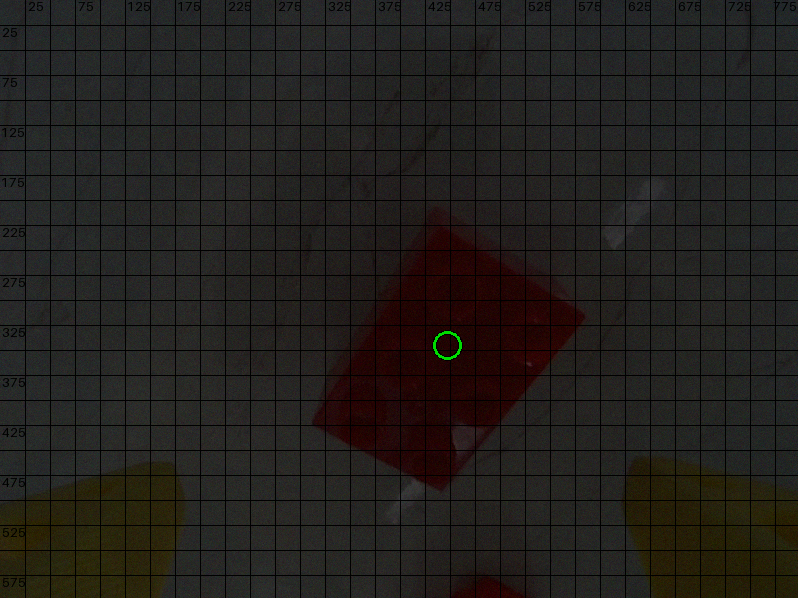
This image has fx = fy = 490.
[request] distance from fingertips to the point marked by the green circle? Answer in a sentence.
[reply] Distance from the claw tips to the point marked by the green circle is estimated at 2.8 cm.
